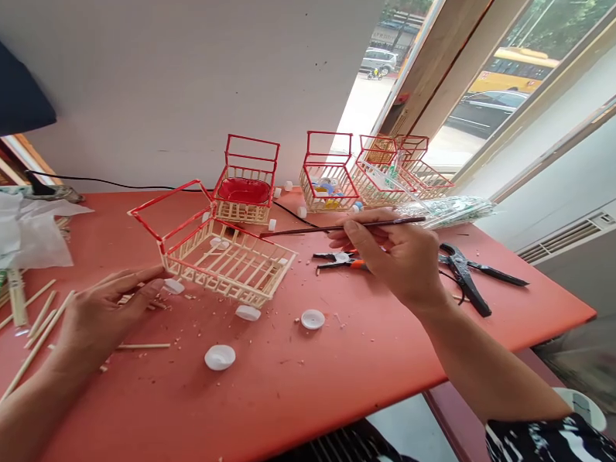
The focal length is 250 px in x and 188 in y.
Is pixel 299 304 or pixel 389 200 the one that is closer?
pixel 299 304

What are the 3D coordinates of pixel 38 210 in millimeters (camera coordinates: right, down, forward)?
(-405, -40, 358)

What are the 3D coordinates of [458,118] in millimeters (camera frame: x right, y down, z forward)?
(4203, -4155, 7221)

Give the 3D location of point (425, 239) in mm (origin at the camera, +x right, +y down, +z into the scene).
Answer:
(100, 10, 215)

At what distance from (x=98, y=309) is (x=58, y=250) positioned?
0.602 ft

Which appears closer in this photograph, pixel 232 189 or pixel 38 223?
pixel 38 223

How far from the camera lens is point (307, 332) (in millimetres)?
327

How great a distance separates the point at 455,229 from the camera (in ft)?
1.994

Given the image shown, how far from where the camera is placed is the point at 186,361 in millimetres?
276

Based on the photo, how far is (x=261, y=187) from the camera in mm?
488

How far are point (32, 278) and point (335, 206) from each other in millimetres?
496

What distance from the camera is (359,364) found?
30.4 cm

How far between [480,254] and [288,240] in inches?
16.33

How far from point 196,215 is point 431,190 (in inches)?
23.04

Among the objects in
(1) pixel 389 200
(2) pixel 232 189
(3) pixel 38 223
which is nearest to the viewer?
(3) pixel 38 223

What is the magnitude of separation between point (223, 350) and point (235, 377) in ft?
0.132

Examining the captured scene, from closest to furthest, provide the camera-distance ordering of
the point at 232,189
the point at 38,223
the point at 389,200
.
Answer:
the point at 38,223
the point at 232,189
the point at 389,200

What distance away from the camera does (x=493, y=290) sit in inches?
18.30

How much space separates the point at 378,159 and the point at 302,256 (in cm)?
49.5

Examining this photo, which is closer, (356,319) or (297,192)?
(356,319)

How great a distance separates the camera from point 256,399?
257 mm

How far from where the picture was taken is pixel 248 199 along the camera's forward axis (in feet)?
1.554

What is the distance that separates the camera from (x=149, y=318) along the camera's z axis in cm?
30.7
